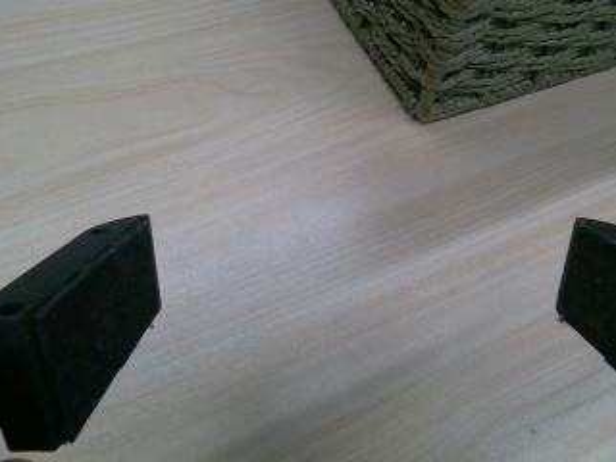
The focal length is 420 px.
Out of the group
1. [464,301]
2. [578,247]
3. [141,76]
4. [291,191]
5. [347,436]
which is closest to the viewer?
[578,247]

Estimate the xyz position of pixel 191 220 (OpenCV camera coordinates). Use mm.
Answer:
(-43, -4, 156)

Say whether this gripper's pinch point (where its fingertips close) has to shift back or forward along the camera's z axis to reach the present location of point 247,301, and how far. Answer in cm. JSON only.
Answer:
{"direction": "forward", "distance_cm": 3.0}

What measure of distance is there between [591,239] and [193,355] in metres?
0.112

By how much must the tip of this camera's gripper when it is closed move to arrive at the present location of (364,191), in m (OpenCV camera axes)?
(0.007, -0.018, 0.054)

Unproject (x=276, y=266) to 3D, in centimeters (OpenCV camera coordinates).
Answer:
(-1.1, 1.3, 14.8)

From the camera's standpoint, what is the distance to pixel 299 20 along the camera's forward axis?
0.215 m

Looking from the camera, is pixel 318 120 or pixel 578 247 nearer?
pixel 578 247

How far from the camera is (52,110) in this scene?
179mm

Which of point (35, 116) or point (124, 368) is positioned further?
point (35, 116)

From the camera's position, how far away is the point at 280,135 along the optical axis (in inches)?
6.97

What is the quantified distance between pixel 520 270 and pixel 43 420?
0.147m

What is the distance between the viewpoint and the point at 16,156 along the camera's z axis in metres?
0.167

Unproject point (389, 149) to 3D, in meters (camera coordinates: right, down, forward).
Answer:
(0.035, -0.035, 0.176)

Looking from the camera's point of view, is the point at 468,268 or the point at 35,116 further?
the point at 35,116

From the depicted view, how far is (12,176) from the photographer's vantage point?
16.3 centimetres

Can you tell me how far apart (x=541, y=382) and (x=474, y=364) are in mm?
22

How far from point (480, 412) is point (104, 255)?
11.5cm

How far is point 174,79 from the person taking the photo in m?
0.190

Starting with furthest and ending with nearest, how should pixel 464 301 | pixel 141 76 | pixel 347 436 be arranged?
pixel 141 76 → pixel 464 301 → pixel 347 436

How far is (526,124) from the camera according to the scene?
0.186 m

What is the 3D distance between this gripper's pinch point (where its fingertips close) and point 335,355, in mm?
44

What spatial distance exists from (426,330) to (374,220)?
0.147 feet

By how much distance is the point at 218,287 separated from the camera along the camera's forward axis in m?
0.143

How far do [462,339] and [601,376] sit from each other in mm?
47

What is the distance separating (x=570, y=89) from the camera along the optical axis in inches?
7.80

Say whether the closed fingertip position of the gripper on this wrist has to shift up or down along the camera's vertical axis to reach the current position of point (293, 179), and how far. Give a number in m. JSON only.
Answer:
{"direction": "up", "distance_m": 0.022}
